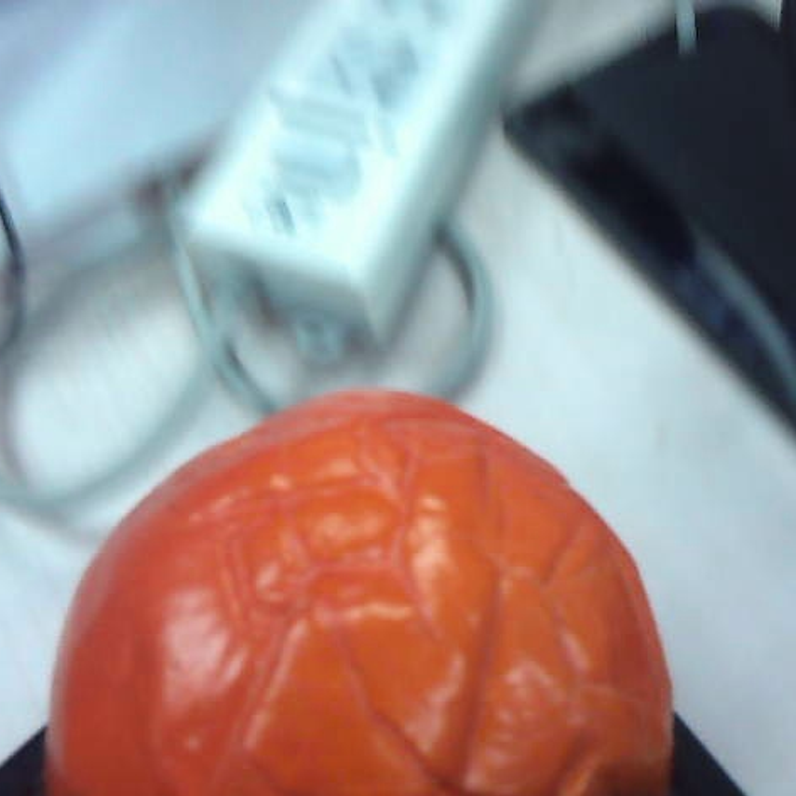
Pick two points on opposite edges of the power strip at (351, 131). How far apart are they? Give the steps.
Real size ≈ 6.5 cm
Endpoints: (260, 89), (460, 181)
Size in pixels = √((460 − 260)² + (181 − 89)²) = 220 px
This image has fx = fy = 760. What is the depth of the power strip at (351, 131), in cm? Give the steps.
Depth = focal length × real size ÷ size in pixels = 760 × 6.5 ÷ 220 = 22.5 cm
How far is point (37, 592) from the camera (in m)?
0.21
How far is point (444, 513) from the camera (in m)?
0.08
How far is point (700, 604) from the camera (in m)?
0.20
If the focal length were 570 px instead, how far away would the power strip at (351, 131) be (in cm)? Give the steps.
Depth = focal length × real size ÷ size in pixels = 570 × 6.5 ÷ 220 = 16.8 cm
